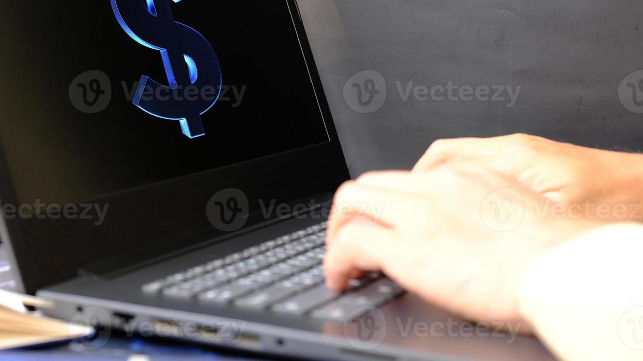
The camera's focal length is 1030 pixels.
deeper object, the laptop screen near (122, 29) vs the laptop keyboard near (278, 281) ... the laptop screen
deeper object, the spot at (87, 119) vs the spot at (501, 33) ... the spot at (501, 33)
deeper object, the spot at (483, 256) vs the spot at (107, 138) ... the spot at (107, 138)
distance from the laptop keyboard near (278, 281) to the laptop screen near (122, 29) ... 20.2 cm
